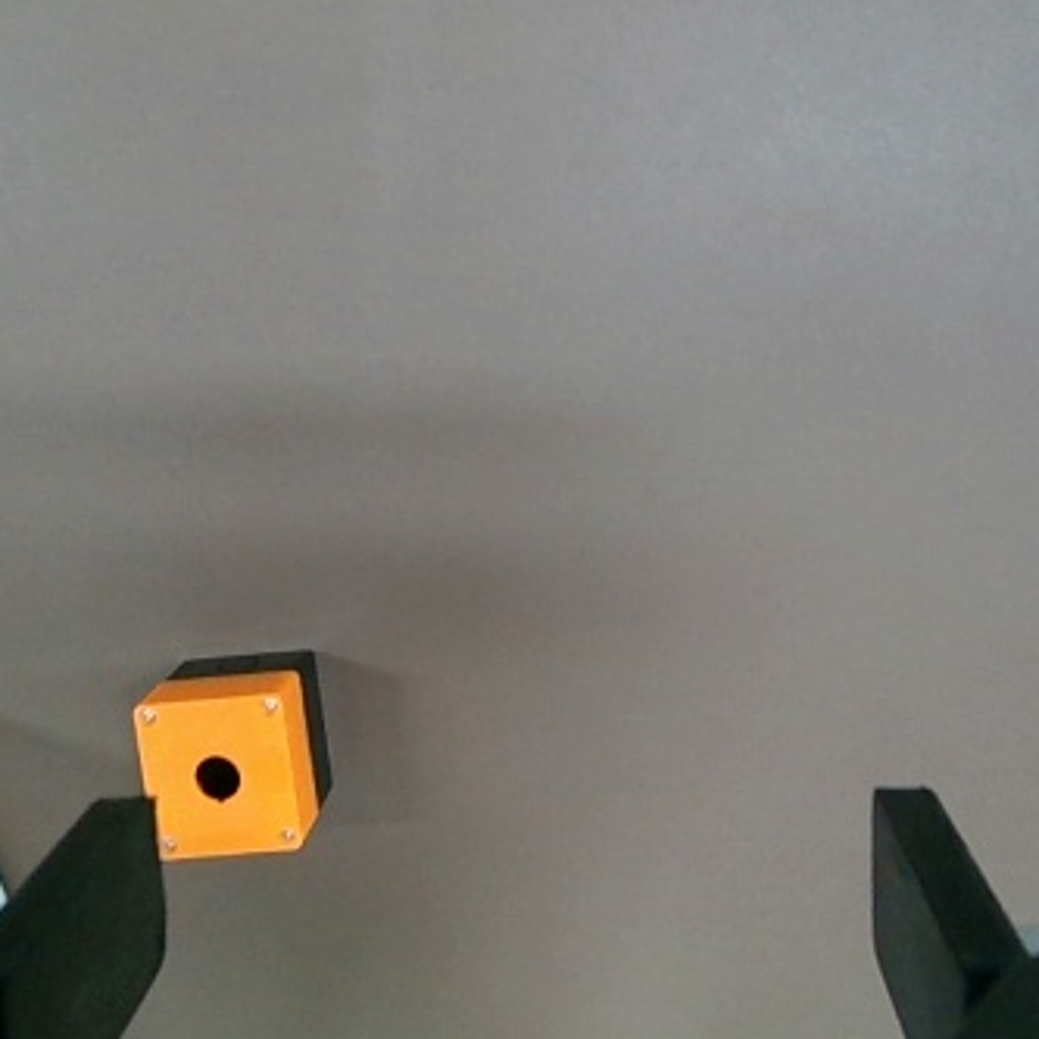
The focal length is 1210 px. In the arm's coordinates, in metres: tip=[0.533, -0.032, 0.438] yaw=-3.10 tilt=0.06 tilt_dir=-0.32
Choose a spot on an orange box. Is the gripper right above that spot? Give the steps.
Orange box: pixel (232, 731)
Where the gripper would land: (616, 404)
Gap right in the picture ≈ -0.179 m
Gap up in the picture ≈ -0.145 m
Picture right, in the arm's axes = (cos(yaw), sin(yaw)) = (cos(-3.10), sin(-3.10)) = (-0.999, -0.042)
Picture up, in the arm's axes = (-sin(yaw), cos(yaw)) = (0.042, -0.999)
Move = gap right × picture right + gap up × picture up = -0.179 × (-0.999, -0.042) + (-0.145) × (0.042, -0.999) = (0.173, 0.152) m
Target = tip + move = (0.533, -0.032) + (0.173, 0.152) = (0.706, 0.120) m
Distance to move = √(0.173² + 0.152²) = 0.230 m
Lined up (within 0.02 m)? 0.230 ≥ 0.02, so no
